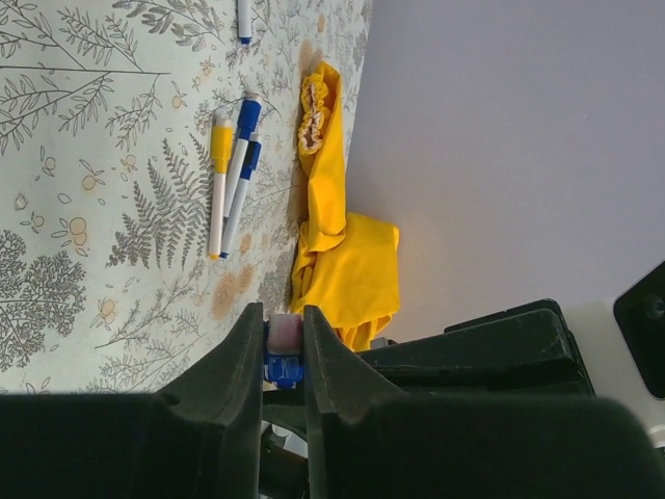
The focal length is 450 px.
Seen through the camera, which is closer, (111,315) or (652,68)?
(111,315)

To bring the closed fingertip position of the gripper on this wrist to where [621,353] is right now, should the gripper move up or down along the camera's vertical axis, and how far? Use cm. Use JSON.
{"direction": "down", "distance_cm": 2.1}

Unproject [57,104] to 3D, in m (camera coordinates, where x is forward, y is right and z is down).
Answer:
(0.200, -0.131, -0.069)

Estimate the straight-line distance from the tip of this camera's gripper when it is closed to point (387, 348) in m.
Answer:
0.05

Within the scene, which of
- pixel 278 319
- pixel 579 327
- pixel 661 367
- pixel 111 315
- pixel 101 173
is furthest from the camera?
pixel 111 315

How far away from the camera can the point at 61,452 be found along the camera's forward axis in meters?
0.03

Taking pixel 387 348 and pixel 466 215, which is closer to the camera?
pixel 387 348

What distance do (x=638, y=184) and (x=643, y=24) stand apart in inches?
8.42

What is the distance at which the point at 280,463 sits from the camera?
1.894ft

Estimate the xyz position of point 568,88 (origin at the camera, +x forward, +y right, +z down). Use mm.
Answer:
(677, 340, -232)

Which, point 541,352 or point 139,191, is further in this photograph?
point 139,191

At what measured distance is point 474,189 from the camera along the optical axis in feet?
2.43

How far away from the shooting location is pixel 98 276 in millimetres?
248

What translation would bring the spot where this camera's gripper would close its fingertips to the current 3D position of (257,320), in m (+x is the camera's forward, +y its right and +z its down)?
(-0.028, -0.005, -0.001)

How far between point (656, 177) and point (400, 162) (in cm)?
35.7

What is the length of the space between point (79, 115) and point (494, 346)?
0.723 feet

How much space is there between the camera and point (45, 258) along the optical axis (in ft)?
0.69

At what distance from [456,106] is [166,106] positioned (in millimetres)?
557

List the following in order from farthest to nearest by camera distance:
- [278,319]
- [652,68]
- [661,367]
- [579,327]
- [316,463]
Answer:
[652,68] > [579,327] > [661,367] > [278,319] > [316,463]

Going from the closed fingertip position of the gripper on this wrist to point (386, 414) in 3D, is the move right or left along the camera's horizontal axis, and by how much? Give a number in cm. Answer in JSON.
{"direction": "right", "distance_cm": 2.0}

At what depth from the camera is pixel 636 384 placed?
7.08 inches

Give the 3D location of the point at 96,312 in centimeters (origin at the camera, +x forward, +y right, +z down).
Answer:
(25.3, -14.1, 3.7)

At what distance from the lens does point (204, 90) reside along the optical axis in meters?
0.31

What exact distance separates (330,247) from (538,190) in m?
0.35

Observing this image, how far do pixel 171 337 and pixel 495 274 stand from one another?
1.866 feet

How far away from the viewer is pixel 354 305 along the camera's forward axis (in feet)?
2.02

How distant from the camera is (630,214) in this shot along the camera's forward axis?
682 mm
